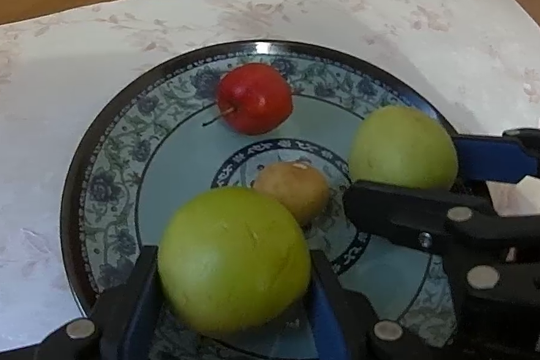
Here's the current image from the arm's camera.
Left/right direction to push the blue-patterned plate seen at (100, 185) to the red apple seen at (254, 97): right.
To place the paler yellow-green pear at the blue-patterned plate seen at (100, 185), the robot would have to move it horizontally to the left in the image.
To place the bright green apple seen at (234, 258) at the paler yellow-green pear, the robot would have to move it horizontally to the right in the image.
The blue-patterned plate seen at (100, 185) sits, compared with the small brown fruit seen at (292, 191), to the left in the photo.
